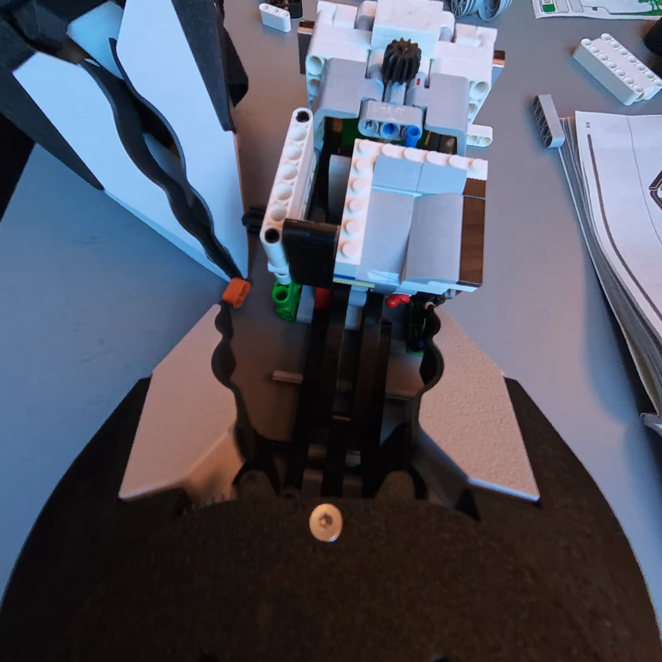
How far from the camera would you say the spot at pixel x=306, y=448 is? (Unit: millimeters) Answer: 123 millimeters
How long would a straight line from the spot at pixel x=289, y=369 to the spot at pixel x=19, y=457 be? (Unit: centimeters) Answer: 13.2 centimeters
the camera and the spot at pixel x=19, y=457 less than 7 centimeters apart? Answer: no
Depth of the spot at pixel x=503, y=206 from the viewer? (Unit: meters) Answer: 0.168 meters
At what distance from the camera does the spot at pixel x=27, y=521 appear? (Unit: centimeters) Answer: 12.4 centimeters
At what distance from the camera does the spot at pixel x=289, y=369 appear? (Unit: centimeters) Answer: 14.3 centimeters
